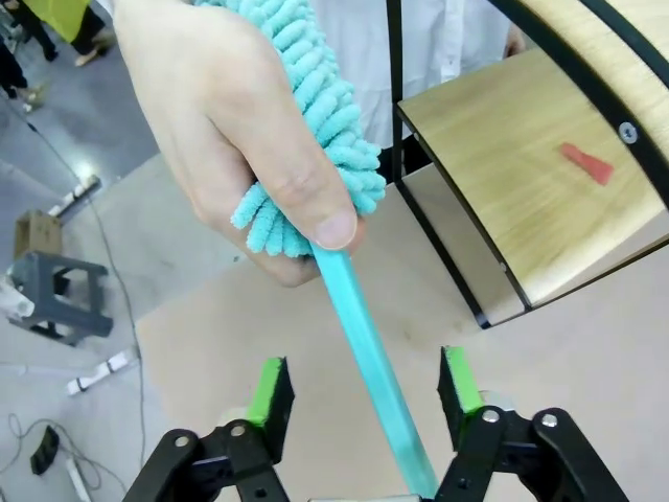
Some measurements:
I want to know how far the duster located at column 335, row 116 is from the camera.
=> Approximately 5.1 inches.
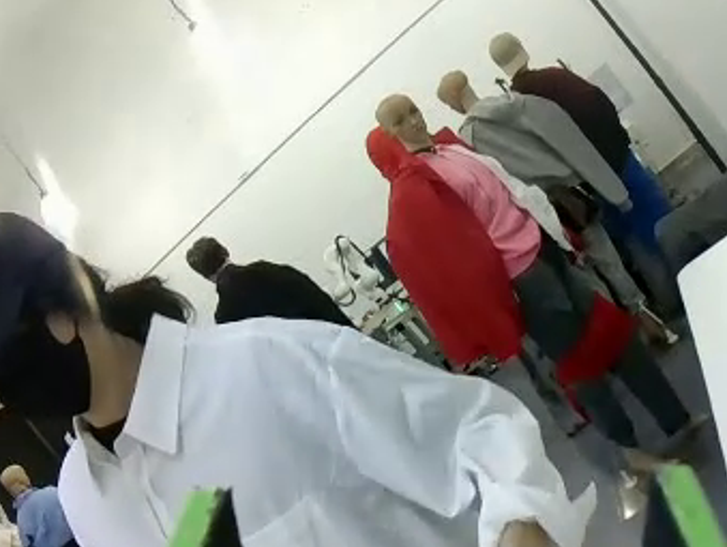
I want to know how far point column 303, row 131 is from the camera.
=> Approximately 193.0 inches.
